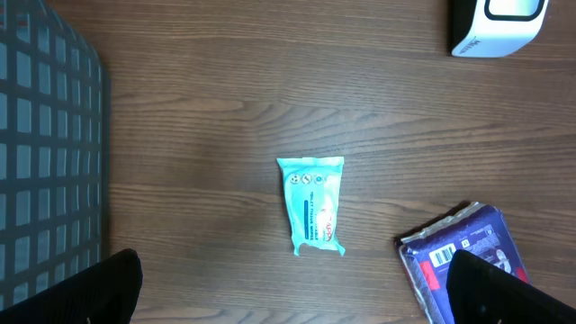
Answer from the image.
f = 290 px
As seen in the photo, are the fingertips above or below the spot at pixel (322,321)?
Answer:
Above.
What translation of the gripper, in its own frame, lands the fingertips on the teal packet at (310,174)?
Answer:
Right 28 millimetres, down 107 millimetres and forward 263 millimetres.
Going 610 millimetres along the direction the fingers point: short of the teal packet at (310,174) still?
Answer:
No.
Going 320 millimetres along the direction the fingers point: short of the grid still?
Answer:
No.
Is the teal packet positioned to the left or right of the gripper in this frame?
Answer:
Right.
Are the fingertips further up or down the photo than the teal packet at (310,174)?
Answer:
Down.
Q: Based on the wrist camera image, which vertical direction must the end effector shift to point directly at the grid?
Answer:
Up.
